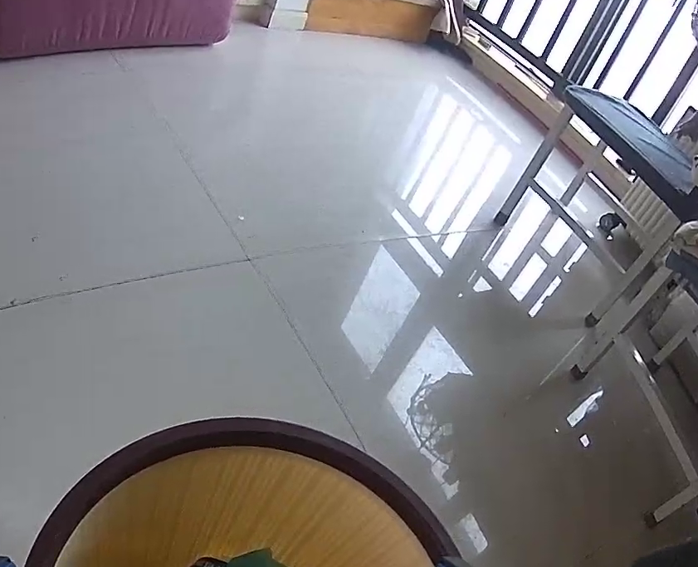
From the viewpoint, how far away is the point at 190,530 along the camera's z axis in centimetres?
35.0

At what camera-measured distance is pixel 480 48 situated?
2.549 metres

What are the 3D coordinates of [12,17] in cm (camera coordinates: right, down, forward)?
(-84.4, -77.4, 139.5)

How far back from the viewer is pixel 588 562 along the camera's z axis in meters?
1.019

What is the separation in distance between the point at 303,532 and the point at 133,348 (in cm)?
68.4

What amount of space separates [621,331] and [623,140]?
0.460 meters

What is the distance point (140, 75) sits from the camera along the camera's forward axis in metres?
1.612

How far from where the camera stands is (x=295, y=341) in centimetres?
111.2

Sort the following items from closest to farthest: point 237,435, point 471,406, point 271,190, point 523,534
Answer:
point 237,435 → point 523,534 → point 471,406 → point 271,190

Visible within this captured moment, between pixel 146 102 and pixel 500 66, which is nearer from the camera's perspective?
pixel 146 102

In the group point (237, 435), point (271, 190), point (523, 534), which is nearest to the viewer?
point (237, 435)

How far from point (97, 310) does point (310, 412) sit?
0.403 m

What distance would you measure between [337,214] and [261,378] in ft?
1.739

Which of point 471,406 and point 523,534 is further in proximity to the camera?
point 471,406

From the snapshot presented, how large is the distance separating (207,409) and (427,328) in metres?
0.516

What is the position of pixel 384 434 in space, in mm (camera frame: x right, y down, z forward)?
(64, 254, 1040)

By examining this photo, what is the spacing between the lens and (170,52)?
5.806 ft

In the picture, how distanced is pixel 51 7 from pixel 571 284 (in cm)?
157.8

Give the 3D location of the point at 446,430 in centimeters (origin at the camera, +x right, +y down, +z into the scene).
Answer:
(18.2, 25.9, 110.2)

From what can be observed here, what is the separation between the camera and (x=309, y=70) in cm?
196.2

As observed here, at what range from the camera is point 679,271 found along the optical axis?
3.494 feet

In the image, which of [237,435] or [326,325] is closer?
[237,435]

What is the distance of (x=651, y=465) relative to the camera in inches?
50.21
